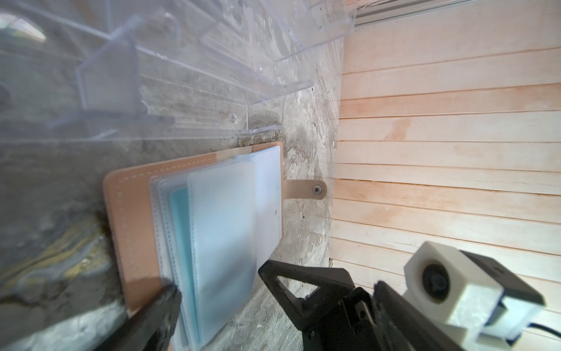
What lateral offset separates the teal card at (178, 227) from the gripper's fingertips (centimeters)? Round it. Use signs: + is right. -5
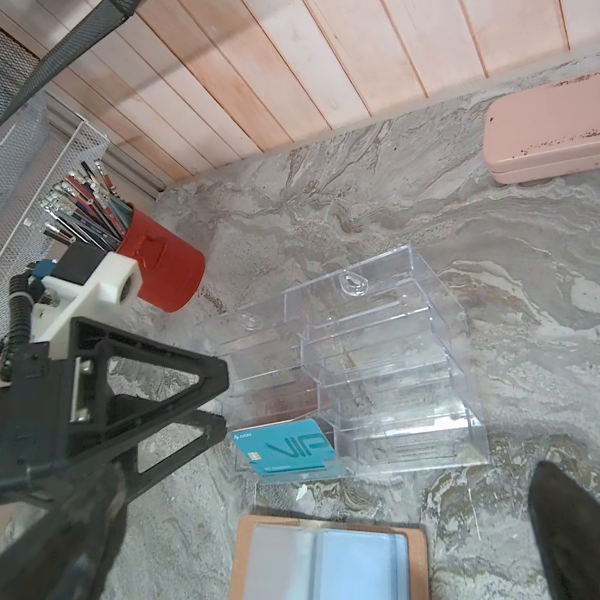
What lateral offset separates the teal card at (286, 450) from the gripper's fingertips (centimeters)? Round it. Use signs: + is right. -3
